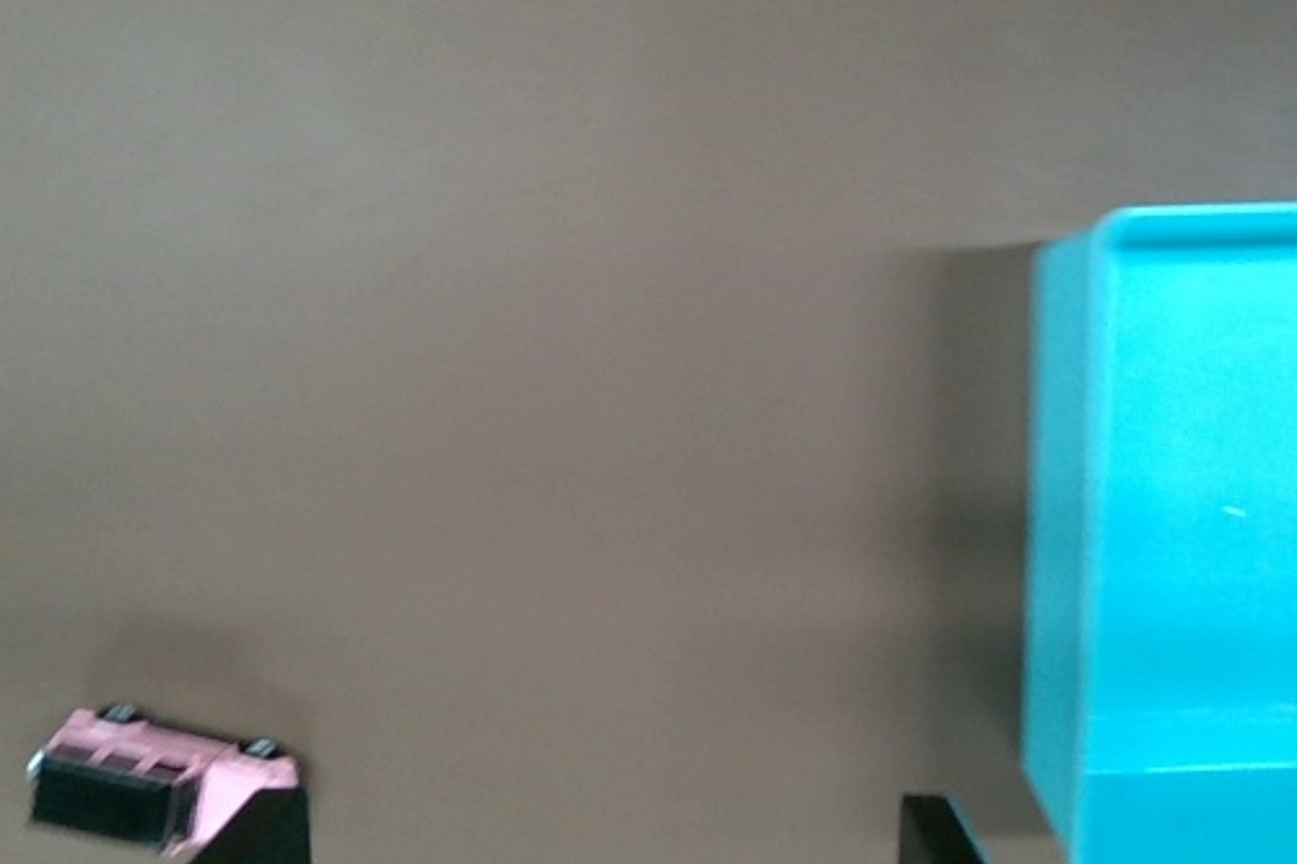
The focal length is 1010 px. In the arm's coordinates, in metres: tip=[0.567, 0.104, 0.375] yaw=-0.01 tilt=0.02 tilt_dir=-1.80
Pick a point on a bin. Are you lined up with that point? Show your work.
Bin: at (1064, 600)
Where the gripper would land: (656, 466)
Error right in the picture ~ 0.201 m
Error up in the picture ~ -0.061 m
Picture right, in the arm's axes = (cos(yaw), sin(yaw)) = (cos(-0.01), sin(-0.01)) = (1.000, -0.010)
Picture up, in the arm's axes = (-sin(yaw), cos(yaw)) = (0.010, 1.000)
Move = error right * picture right + error up * picture up = 0.201 * (1.000, -0.010) + (-0.061) * (0.010, 1.000) = (0.200, -0.063) m
Target = tip + move = (0.567, 0.104) + (0.200, -0.063) = (0.767, 0.041) m
Length of the move = sqrt(0.200**2 + (-0.063)**2) = 0.210 m
Lined up (within 0.02 m)? 0.210 >= 0.02, so no
